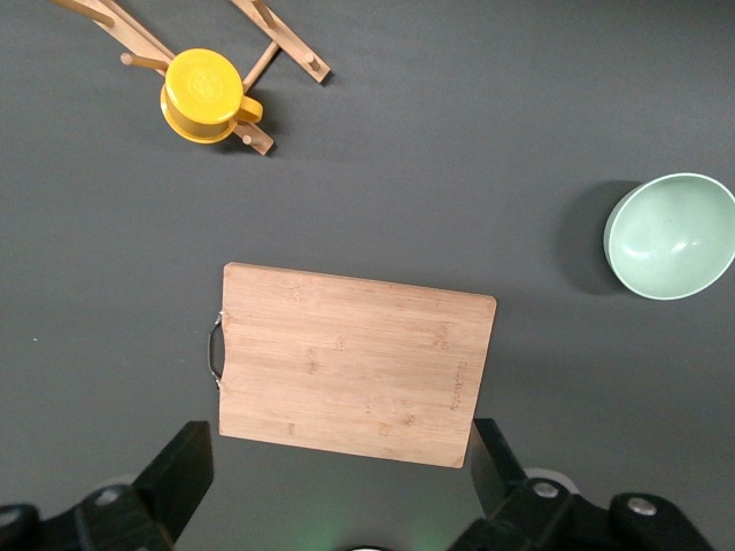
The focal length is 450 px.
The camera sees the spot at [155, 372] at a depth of 59.2 centimetres.
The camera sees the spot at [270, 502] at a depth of 63.3 centimetres.
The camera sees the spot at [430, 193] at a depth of 51.7 centimetres.
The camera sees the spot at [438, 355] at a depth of 55.3 centimetres.
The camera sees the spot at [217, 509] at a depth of 64.1 centimetres.
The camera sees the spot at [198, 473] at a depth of 13.9 centimetres.
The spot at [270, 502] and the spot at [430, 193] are 48.4 centimetres apart.
